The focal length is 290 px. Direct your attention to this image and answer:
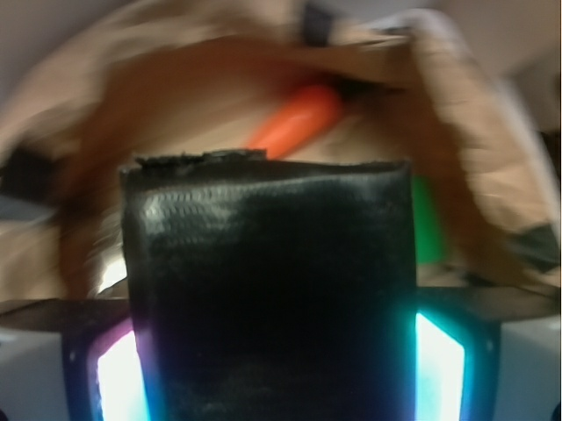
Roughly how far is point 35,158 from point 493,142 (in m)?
0.198

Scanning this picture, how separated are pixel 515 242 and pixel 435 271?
0.091 meters

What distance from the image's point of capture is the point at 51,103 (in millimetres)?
124

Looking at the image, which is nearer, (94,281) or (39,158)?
(39,158)

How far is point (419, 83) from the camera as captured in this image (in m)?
0.115

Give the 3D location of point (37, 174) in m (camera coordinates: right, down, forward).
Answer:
(-0.102, -0.018, 0.122)

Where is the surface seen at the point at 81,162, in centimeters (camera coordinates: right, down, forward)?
(-11.3, -3.2, 17.1)

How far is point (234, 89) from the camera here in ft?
0.651

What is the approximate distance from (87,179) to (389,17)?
0.794 ft

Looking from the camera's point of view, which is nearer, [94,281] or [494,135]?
[494,135]

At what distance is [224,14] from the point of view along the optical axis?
11.7 centimetres

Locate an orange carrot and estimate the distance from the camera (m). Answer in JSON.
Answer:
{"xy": [294, 123], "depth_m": 0.191}

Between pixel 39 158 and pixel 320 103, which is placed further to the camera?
pixel 320 103

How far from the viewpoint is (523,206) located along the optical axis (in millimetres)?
114

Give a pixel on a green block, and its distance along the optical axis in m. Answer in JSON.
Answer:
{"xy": [428, 228], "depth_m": 0.199}

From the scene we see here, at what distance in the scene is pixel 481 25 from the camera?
0.178 m

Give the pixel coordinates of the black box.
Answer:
(269, 290)

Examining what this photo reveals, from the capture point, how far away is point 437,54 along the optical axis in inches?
3.83

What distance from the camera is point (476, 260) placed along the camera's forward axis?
184 millimetres
